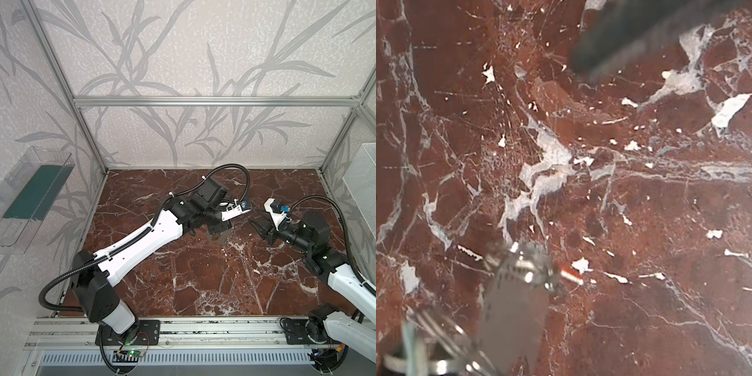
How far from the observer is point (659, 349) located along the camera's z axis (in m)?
0.32

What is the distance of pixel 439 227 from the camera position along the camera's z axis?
327 millimetres

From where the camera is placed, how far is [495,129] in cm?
32.8

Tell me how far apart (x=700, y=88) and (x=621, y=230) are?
0.335ft

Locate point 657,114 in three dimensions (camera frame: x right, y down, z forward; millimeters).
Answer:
(58, -48, 326)

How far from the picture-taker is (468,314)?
1.061ft

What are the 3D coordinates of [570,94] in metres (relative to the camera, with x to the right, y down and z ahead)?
(0.003, -0.063, 0.329)

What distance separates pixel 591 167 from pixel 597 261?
0.191 feet

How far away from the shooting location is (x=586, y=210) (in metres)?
0.33

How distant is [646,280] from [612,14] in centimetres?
26.7

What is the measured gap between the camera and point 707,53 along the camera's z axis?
32.7 centimetres

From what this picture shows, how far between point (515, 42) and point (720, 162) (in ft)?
0.50

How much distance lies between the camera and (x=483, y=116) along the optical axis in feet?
1.08

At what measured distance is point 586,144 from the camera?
0.33 metres

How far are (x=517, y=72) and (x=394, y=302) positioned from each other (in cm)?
18.8

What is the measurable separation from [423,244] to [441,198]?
3.5 centimetres

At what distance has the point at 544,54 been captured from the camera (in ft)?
1.08

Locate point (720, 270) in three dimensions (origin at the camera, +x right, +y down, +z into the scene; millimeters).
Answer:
(88, 44, 321)
